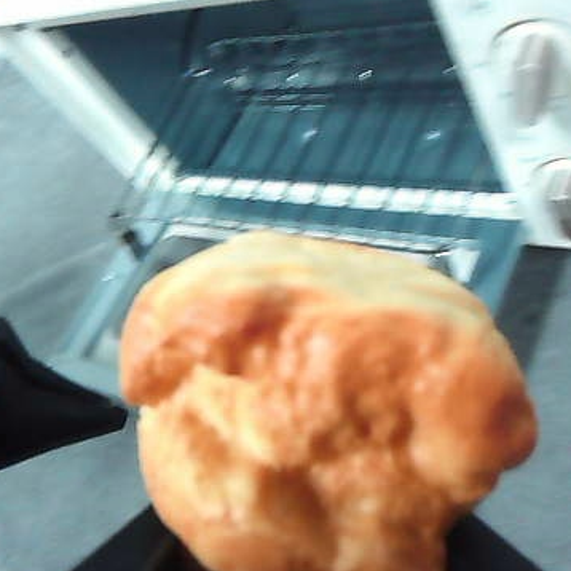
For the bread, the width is 47 mm.
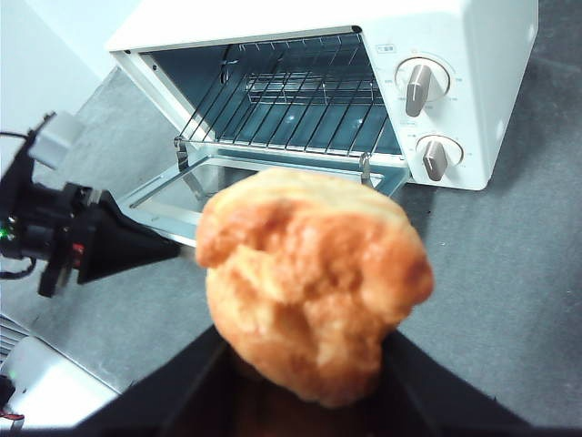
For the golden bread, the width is 46 mm.
